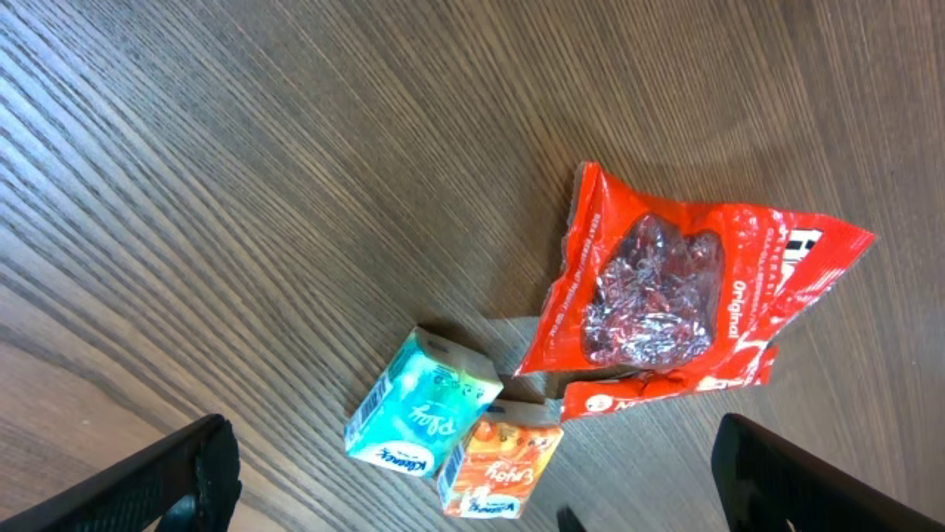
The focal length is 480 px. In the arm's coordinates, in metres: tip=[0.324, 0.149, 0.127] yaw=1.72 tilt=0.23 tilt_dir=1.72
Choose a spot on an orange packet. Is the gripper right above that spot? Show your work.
Orange packet: at (496, 463)
Spot straight below the gripper: (403, 208)
Offset right in the image ≈ 0.042 m
Offset up in the image ≈ -0.143 m
Image right, in the arm's axes = (cos(yaw), sin(yaw)) = (cos(1.72), sin(1.72)) = (-0.149, 0.989)
Image up, in the arm's axes = (-sin(yaw), cos(yaw)) = (-0.989, -0.149)
Move = offset right × image right + offset up × image up = 0.042 × (-0.149, 0.989) + (-0.143) × (-0.989, -0.149) = (0.135, 0.063) m
Goal = tip + move = (0.324, 0.149) + (0.135, 0.063) = (0.459, 0.212) m
Length of the move = √(0.135² + 0.063²) = 0.149 m
Lined up (within 0.02 m)? 0.149 ≥ 0.02, so no
